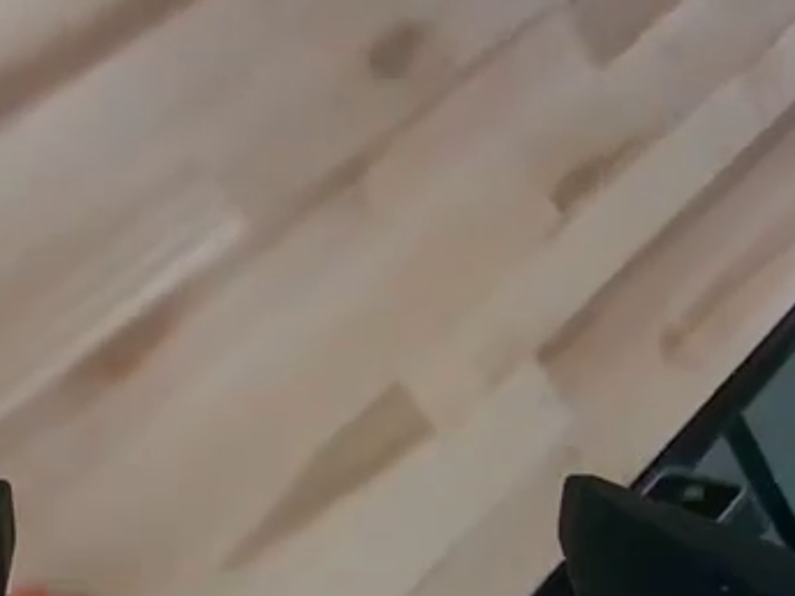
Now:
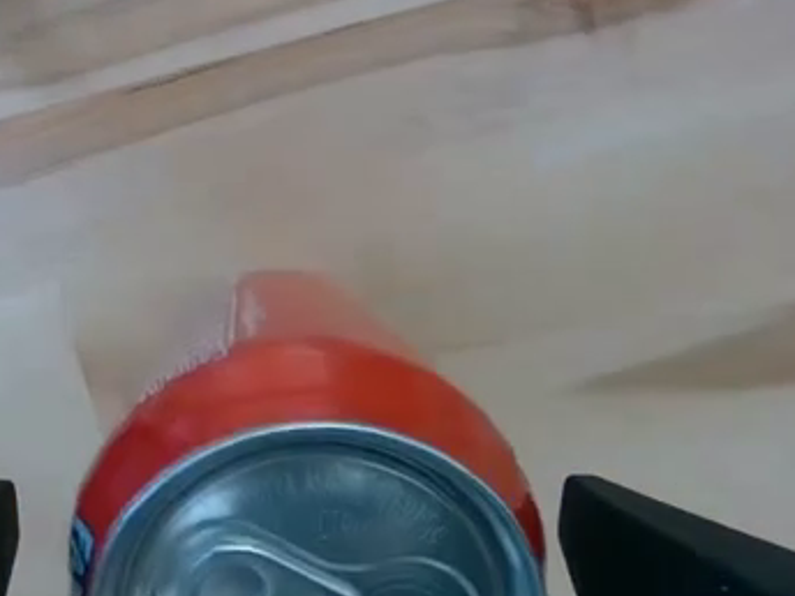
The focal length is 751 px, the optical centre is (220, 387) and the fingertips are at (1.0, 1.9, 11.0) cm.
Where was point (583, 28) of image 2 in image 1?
[116, 380]
